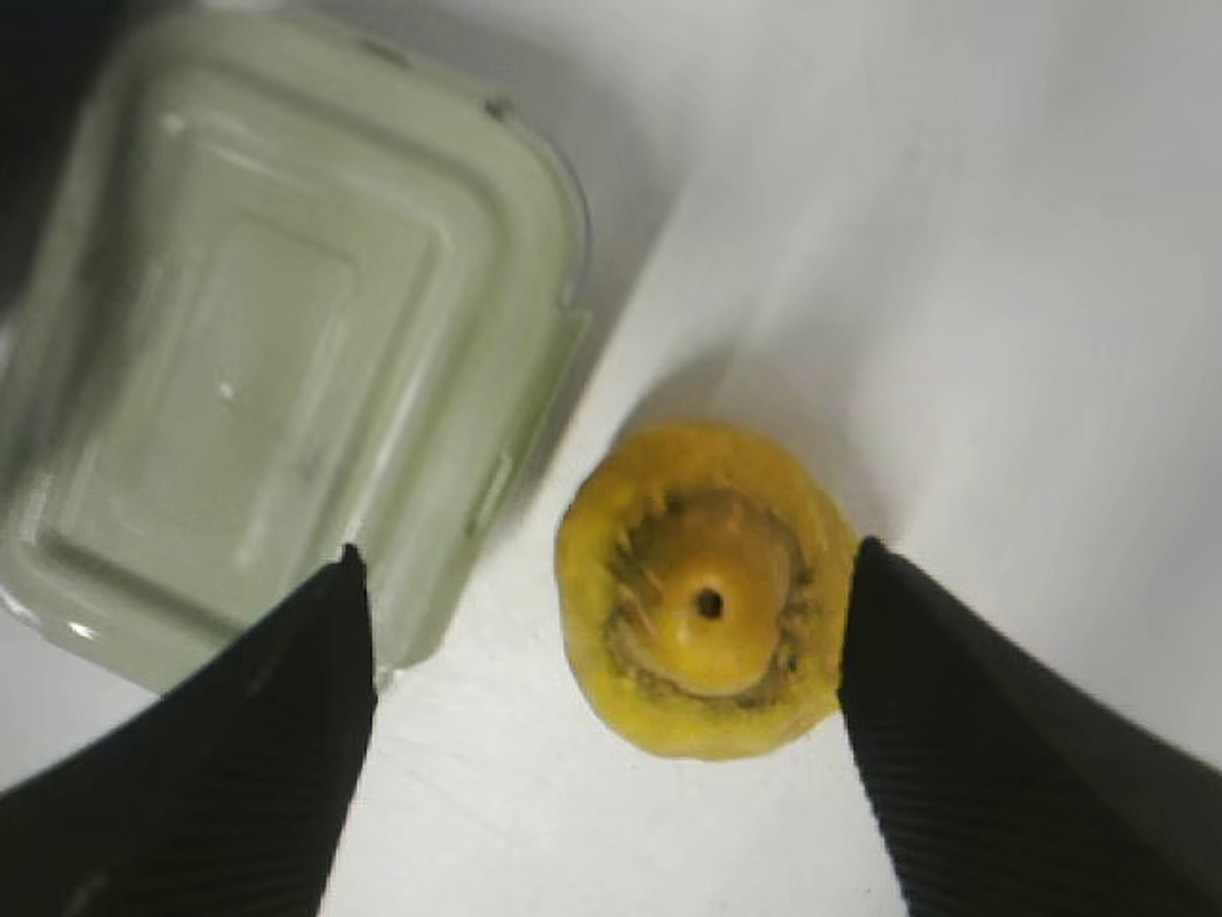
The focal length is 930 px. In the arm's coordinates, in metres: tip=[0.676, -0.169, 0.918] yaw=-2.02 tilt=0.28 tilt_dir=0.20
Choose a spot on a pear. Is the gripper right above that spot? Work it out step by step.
Pear: pixel (707, 583)
Going straight down, the gripper lands at: (648, 511)
Error right in the picture ≈ 0.012 m
Error up in the picture ≈ -0.006 m
Picture right, in the arm's axes = (cos(yaw), sin(yaw)) = (cos(-2.02), sin(-2.02)) = (-0.434, -0.901)
Picture up, in the arm's axes = (-sin(yaw), cos(yaw)) = (0.901, -0.434)
Move = error right × picture right + error up × picture up = 0.012 × (-0.434, -0.901) + (-0.006) × (0.901, -0.434) = (-0.011, -0.008) m
Target = tip + move = (0.676, -0.169) + (-0.011, -0.008) = (0.665, -0.177) m
Length of the move = √((-0.011)² + (-0.008)²) = 0.014 m
Lined up (within 0.02 m)? 0.014 < 0.02, so yes
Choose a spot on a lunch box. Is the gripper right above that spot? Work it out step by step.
Lunch box: pixel (251, 383)
Going straight down, the gripper lands at: (648, 511)
Error right in the picture ≈ -0.076 m
Error up in the picture ≈ 0.021 m
Picture right, in the arm's axes = (cos(yaw), sin(yaw)) = (cos(-2.02), sin(-2.02)) = (-0.434, -0.901)
Picture up, in the arm's axes = (-sin(yaw), cos(yaw)) = (0.901, -0.434)
Move = error right × picture right + error up × picture up = -0.076 × (-0.434, -0.901) + 0.021 × (0.901, -0.434) = (0.052, 0.059) m
Target = tip + move = (0.676, -0.169) + (0.052, 0.059) = (0.728, -0.110) m
Length of the move = √(0.052² + 0.059²) = 0.079 m
Lined up (within 0.02 m)? 0.079 ≥ 0.02, so no
